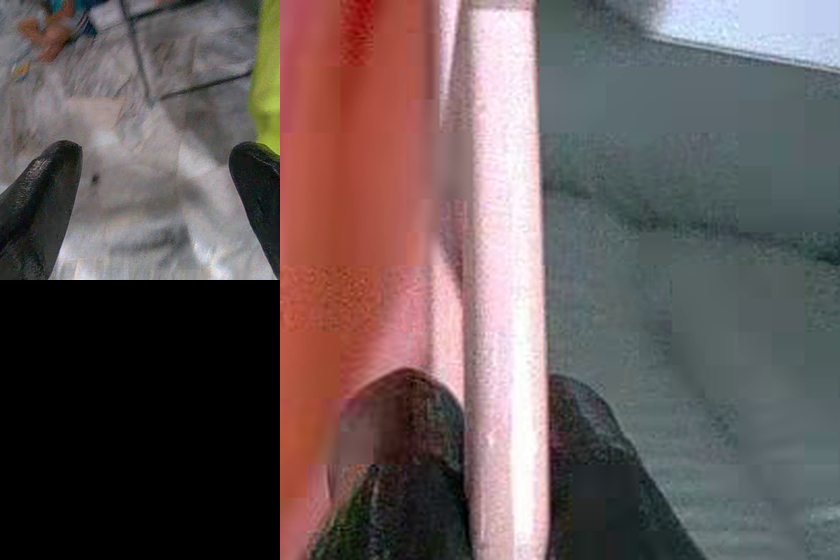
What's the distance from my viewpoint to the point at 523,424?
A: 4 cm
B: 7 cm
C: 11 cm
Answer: B
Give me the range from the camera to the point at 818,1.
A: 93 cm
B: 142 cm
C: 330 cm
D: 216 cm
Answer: A
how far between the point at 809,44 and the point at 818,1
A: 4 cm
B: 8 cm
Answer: A
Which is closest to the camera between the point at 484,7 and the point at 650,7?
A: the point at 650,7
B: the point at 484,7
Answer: B
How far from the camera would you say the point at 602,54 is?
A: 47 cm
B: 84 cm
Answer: B
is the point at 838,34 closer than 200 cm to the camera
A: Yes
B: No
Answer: A
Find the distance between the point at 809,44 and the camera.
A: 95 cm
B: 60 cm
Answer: A
